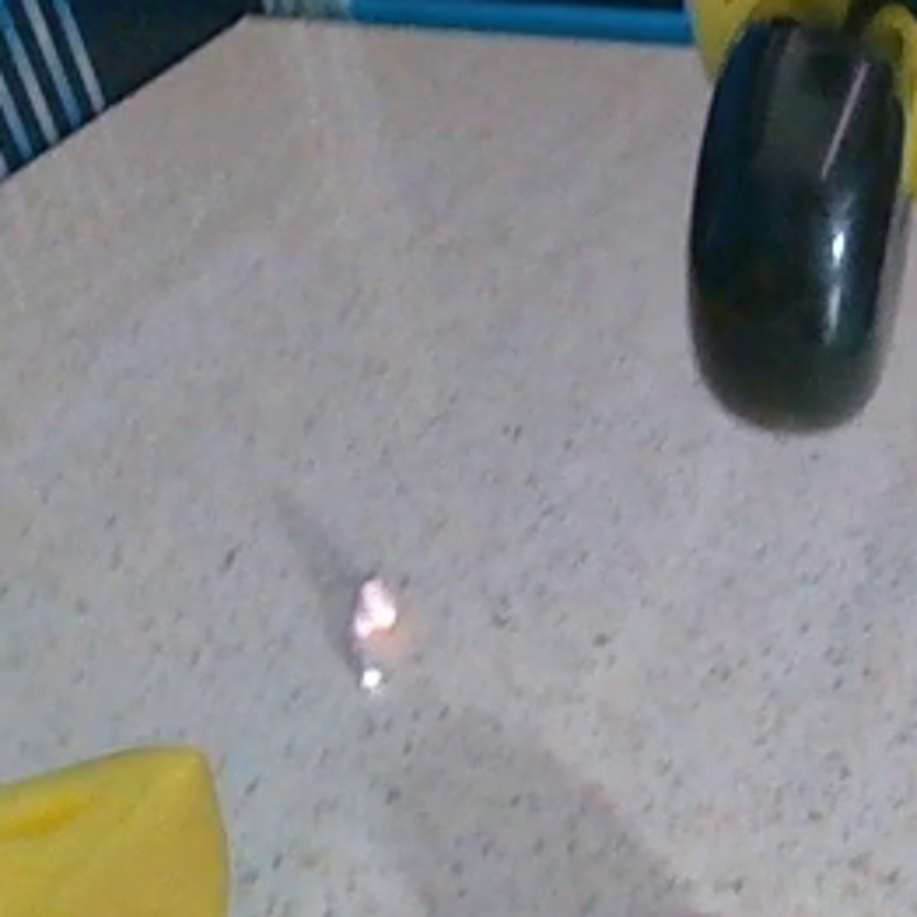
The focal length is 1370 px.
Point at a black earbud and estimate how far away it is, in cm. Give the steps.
Location: (799, 222)
Opposite edges: (790, 429), (809, 6)
Apparent span = sqrt((809 - 790)^2 + (429 - 6)^2) = 423 px
Real span: about 4.3 cm
Depth = focal length * real span / apparent span = 1370 * 4.3 / 423 = 13.9 cm
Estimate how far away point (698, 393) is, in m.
0.478
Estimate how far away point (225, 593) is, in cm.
42.2
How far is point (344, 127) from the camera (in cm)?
68.8
